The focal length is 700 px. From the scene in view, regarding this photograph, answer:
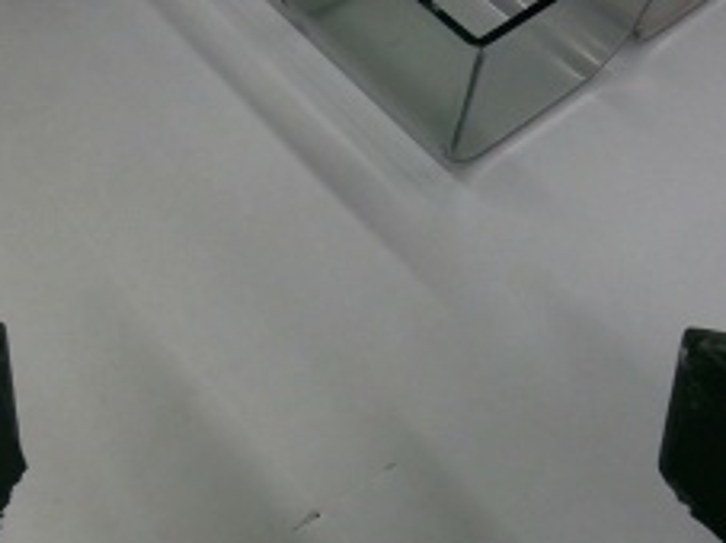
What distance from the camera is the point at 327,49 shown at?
0.592 ft

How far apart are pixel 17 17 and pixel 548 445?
0.578 ft

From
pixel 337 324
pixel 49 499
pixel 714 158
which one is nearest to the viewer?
pixel 49 499

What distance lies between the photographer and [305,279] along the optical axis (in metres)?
0.155

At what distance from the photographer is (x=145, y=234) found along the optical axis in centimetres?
15.8

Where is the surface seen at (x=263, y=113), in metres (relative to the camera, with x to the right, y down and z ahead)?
(-0.025, -0.040, 0.176)

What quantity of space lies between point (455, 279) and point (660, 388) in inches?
1.84

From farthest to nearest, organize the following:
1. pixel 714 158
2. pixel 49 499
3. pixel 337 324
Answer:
pixel 714 158 → pixel 337 324 → pixel 49 499

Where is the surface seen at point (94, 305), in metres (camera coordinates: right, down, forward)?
(-0.060, 0.007, 0.149)

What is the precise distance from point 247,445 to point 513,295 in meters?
0.066

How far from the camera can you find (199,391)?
0.142 metres

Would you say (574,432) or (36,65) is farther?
(36,65)

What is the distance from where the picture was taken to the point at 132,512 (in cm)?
13.0

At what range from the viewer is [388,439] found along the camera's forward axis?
0.460 ft

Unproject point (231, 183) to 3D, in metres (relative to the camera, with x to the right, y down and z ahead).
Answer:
(-0.032, -0.021, 0.166)

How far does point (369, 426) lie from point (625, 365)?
5.5cm

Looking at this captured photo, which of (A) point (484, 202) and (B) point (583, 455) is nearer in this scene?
(B) point (583, 455)

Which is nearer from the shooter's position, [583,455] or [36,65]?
[583,455]

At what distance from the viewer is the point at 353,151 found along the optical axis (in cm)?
17.2

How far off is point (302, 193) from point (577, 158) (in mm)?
66

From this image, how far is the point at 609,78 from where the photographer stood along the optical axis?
0.186 m

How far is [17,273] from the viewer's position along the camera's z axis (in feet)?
0.497

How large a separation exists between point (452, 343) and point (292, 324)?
0.034 m
